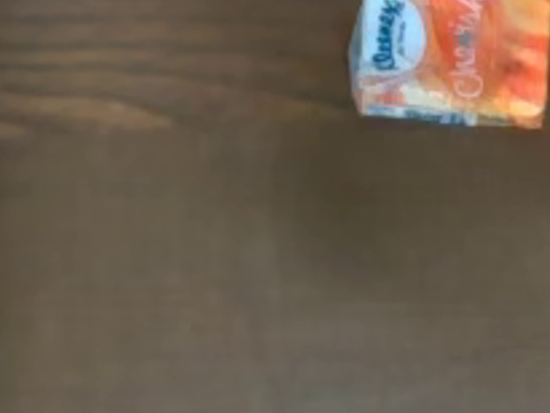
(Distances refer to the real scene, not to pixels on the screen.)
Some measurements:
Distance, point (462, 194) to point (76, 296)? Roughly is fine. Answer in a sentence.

I get 159 mm.

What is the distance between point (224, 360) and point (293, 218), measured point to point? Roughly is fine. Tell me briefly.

~63 mm

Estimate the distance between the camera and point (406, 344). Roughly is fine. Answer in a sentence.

Point (406, 344) sits about 332 mm away.

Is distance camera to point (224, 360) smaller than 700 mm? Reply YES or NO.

YES.

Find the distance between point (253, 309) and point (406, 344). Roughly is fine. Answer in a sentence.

The distance is about 62 mm.

